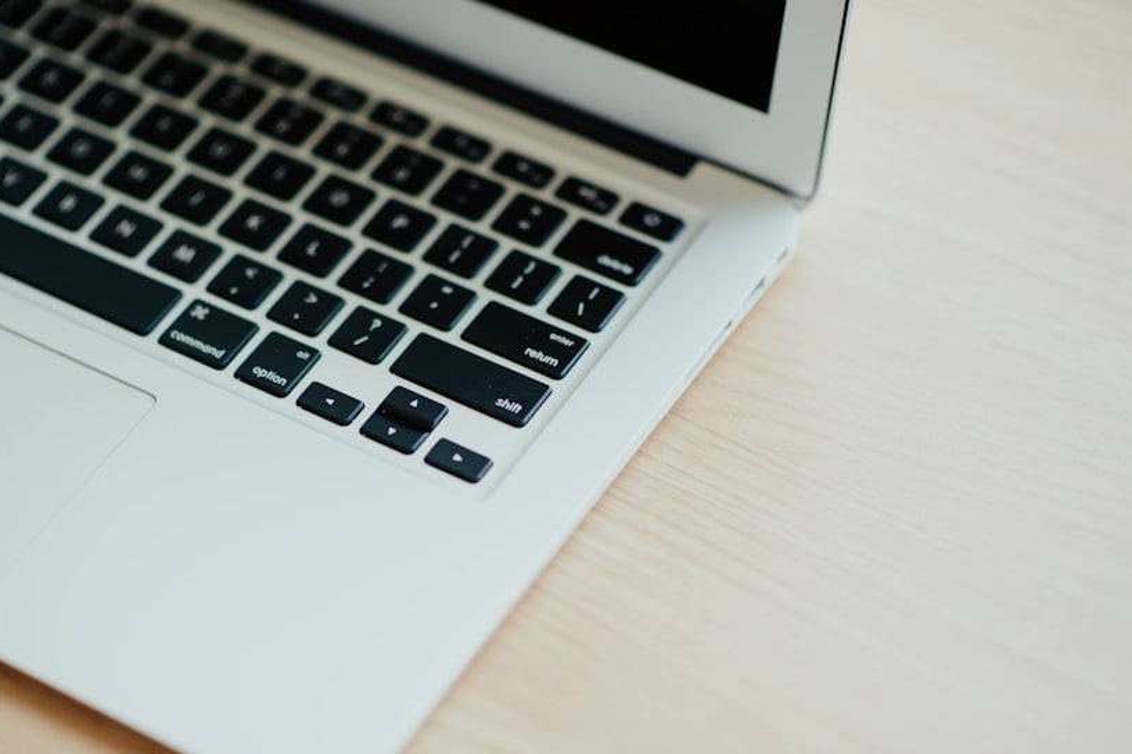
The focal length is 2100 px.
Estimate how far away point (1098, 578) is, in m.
0.528
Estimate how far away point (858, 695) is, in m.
0.515
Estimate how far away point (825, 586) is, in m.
0.532
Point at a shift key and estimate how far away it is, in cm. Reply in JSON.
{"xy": [471, 380], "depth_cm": 54.3}
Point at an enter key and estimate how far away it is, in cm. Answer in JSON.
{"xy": [525, 340], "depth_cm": 55.0}
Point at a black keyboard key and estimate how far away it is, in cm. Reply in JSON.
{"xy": [28, 255], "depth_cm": 57.7}
